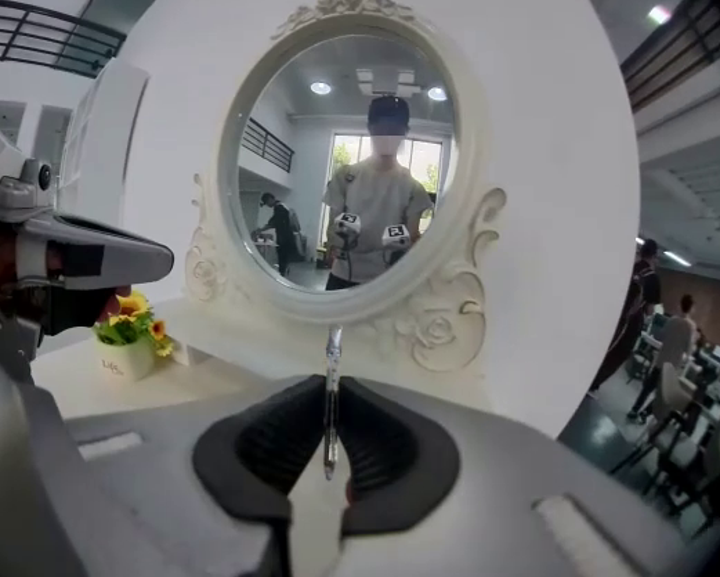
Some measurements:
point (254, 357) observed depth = 31.1 cm.
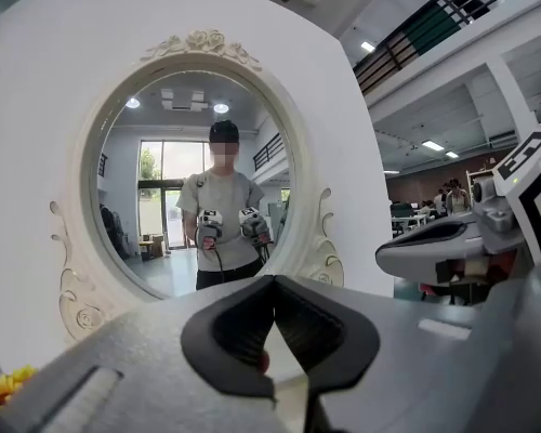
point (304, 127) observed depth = 37.0 cm.
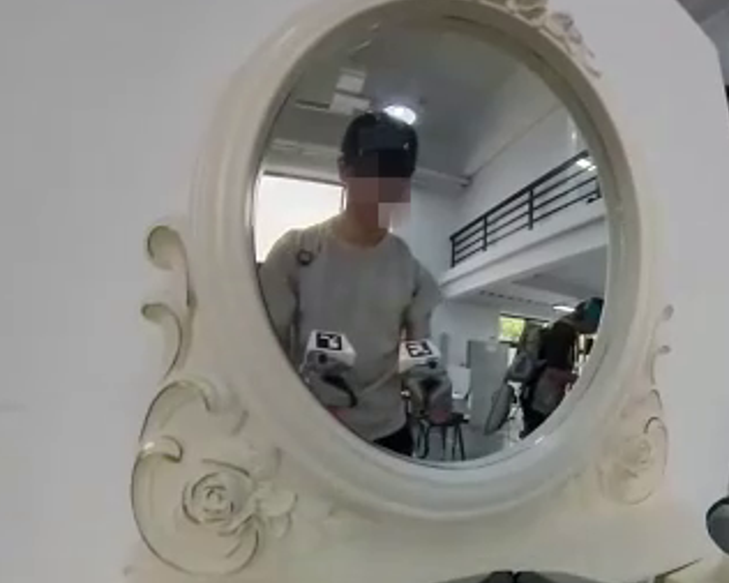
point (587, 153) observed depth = 43.9 cm.
